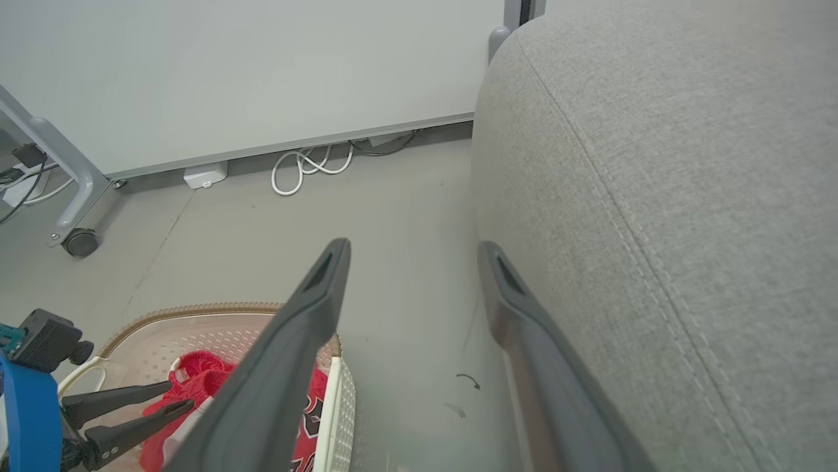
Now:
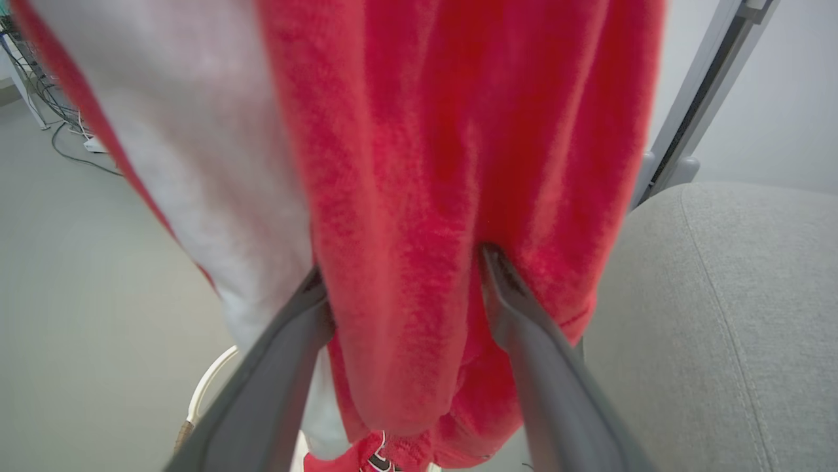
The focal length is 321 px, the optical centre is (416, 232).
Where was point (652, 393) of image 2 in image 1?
[520, 236]
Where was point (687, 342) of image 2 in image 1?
[537, 163]
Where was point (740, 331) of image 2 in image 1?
[583, 123]
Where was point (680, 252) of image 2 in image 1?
[520, 81]
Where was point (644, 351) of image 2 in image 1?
[508, 199]
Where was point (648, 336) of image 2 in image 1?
[507, 181]
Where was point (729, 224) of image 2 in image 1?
[562, 34]
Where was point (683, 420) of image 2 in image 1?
[548, 245]
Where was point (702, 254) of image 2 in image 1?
[539, 70]
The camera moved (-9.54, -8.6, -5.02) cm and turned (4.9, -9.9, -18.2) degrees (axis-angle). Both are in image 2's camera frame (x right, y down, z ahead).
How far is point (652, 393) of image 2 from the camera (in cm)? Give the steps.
Match in image 1: (520, 236)
Lens distortion: too large to triangulate
Depth by eye ≈ 26.4 cm
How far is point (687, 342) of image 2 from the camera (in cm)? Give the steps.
Match in image 1: (537, 163)
Lens distortion: too large to triangulate
Depth by eye ≈ 25.3 cm
